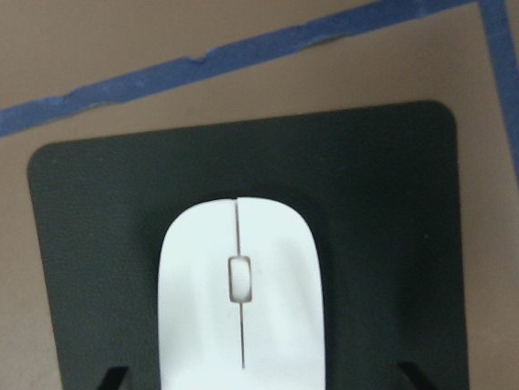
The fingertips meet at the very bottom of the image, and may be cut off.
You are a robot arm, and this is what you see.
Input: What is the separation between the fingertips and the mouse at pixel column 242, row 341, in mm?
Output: ~16 mm.
